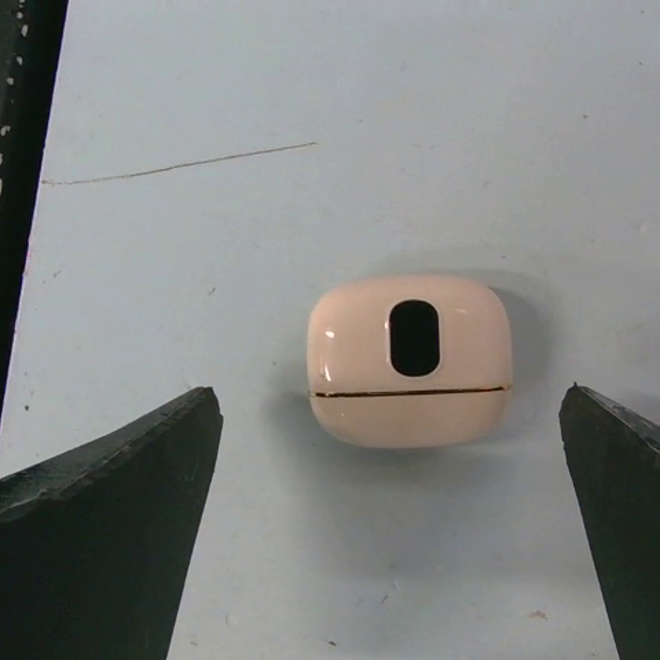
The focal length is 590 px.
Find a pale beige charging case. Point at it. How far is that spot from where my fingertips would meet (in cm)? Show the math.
Where the fingertips would meet: pixel (389, 400), depth ≈ 14.9 cm
Pale beige charging case: pixel (409, 343), depth ≈ 14.8 cm
Forward = object depth - fingertip depth = 14.8 - 14.9 = -0.1 cm
Right of the fingertips ≈ 0.5 cm
Down from the fingertips ≈ -1.5 cm
Total distance = √(forward² + right² + down²) = √((-0.1)² + 0.5² + (-1.5)²) = 1.6 cm
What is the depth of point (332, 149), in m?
0.168
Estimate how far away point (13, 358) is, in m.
0.161
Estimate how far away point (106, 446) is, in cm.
10.3
